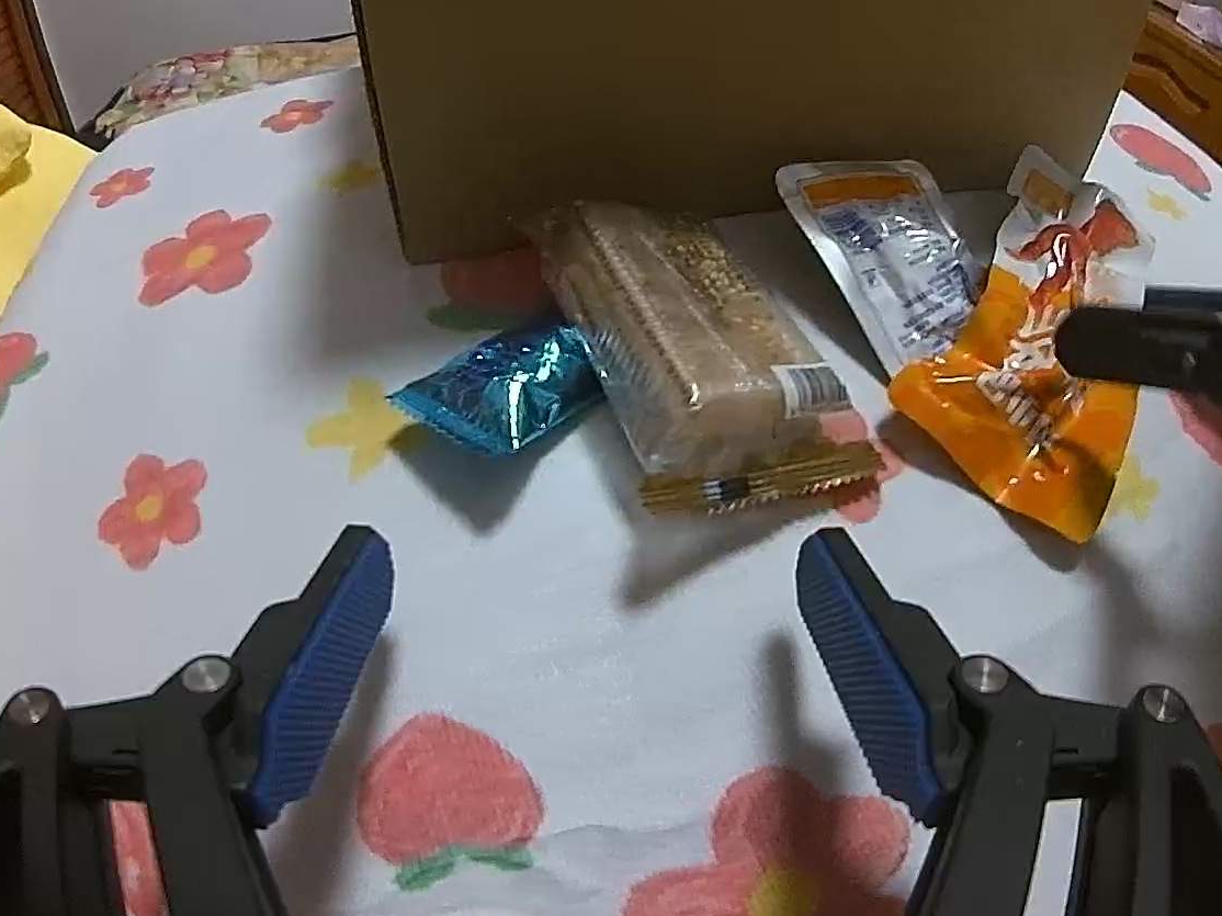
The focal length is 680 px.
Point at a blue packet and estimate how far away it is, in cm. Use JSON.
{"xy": [508, 391], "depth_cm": 15.0}
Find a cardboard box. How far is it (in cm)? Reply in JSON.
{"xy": [593, 10], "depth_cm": 15.5}
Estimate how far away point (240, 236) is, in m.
0.220
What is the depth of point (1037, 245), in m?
0.192
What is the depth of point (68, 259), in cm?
21.5
